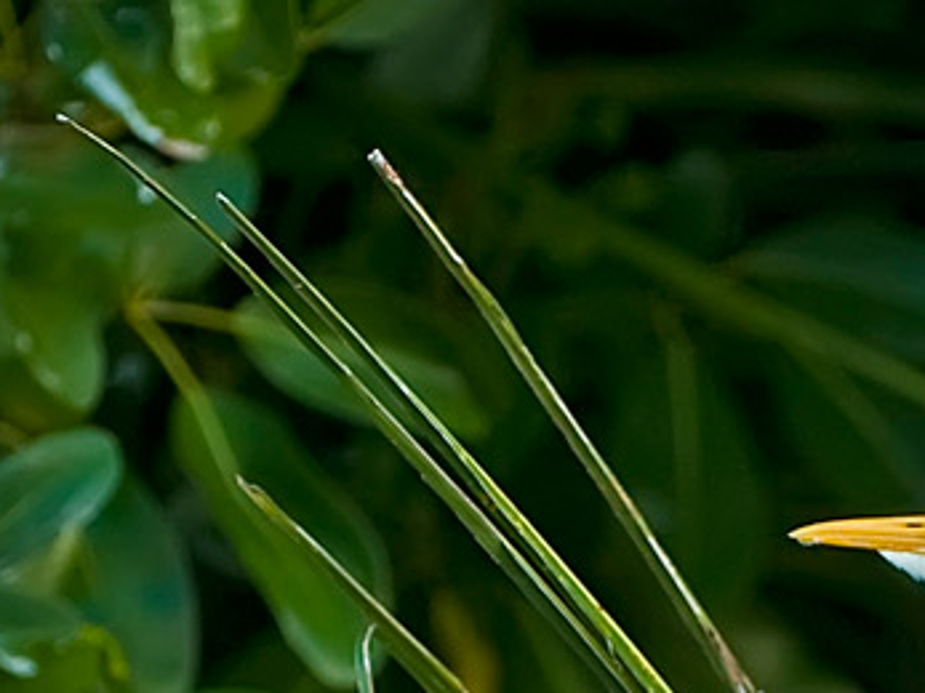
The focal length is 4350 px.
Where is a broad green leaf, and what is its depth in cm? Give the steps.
Position in the image: (265, 545)
Opposite edges: (201, 393), (355, 678)
Span in the image = √((355 - 201)² + (678 - 393)²) = 324 px
Real span ≈ 12.5 cm
Depth = focal length × real span / span in the image = 4350 × 12.5 / 324 = 167.8 cm
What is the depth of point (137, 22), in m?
1.610
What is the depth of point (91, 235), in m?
1.629
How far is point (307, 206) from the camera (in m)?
2.026
